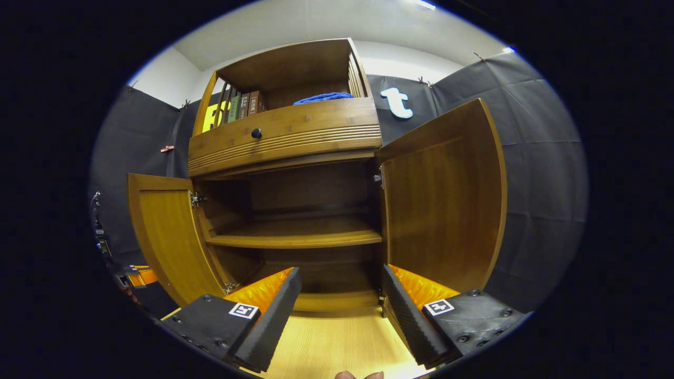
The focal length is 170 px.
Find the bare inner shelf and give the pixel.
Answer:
[295,239]

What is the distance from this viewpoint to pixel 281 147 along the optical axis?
1.192 ft

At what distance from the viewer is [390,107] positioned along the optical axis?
984 millimetres

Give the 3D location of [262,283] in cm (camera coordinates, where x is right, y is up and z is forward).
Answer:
(-5.7, -7.7, 10.2)

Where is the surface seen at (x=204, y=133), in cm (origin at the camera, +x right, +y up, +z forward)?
(-38.8, 19.7, 34.7)

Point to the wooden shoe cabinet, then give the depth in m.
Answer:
(287,137), 0.362 m

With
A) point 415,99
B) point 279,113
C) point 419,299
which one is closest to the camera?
point 419,299

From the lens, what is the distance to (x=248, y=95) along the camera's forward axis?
1.839 feet

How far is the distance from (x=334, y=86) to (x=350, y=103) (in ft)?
1.85

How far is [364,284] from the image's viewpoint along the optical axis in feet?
1.83

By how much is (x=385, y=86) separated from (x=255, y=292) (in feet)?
4.68

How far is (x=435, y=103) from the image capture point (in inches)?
40.49

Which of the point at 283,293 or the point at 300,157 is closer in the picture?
the point at 283,293

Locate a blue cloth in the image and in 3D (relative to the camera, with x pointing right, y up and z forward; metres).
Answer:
(322, 97), at (-0.048, 0.339, 0.443)

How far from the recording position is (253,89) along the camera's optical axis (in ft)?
2.03

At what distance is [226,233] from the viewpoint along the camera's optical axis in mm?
493

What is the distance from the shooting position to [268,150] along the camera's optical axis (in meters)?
0.36

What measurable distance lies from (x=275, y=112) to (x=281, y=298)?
424 millimetres

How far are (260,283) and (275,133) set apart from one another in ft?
1.19

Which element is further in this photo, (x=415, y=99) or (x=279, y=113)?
(x=415, y=99)

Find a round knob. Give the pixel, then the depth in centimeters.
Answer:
(256,133), 34.1 centimeters
